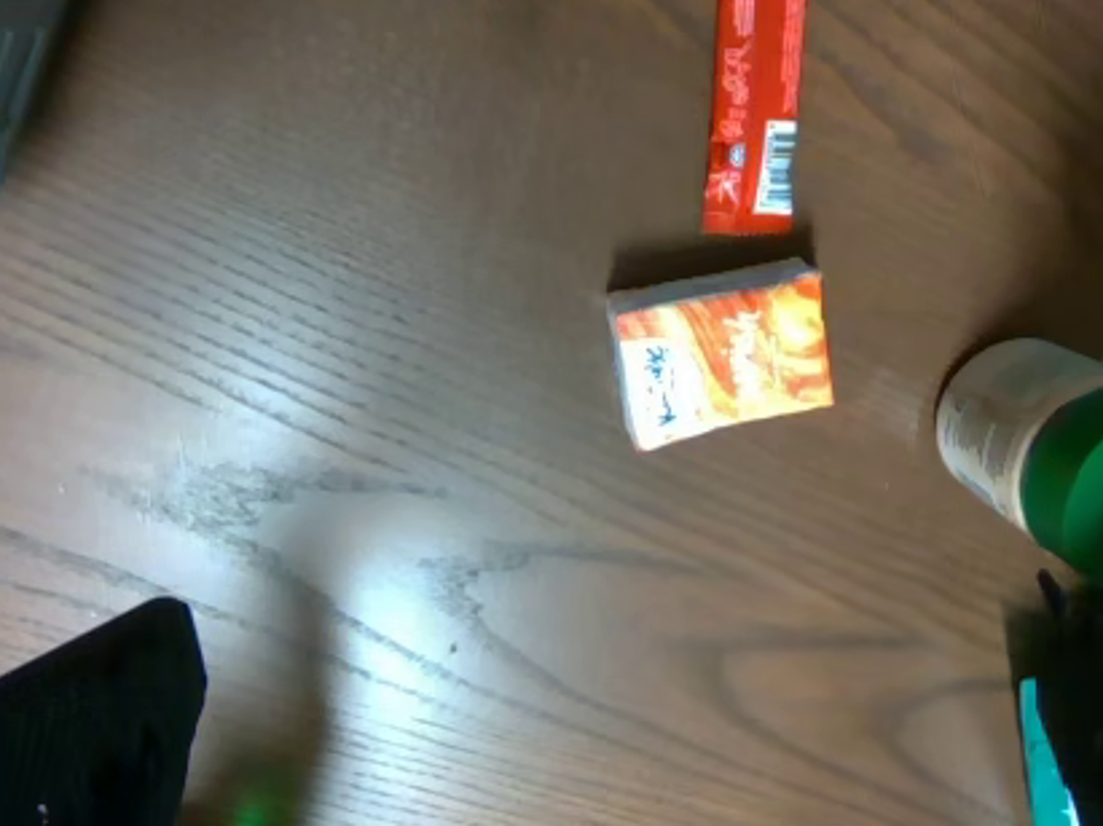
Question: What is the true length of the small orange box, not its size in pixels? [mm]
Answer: 73 millimeters

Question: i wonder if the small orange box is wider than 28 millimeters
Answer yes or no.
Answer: Yes

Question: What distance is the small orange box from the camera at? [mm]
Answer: 294 millimeters

